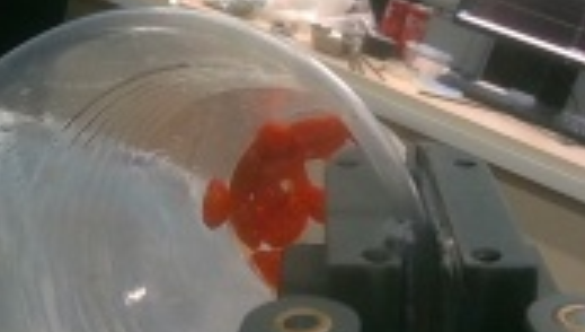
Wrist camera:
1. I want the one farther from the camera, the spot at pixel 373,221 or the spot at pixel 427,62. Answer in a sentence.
The spot at pixel 427,62 lies farther out.
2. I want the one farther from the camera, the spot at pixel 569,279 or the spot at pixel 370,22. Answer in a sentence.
The spot at pixel 370,22 lies farther out.
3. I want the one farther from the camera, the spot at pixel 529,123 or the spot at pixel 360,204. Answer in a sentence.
The spot at pixel 529,123 lies farther out.
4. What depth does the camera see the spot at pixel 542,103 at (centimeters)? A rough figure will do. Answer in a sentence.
I'd say 170 cm.
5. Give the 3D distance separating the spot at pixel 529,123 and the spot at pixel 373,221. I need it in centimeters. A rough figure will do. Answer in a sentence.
That's roughly 156 cm.
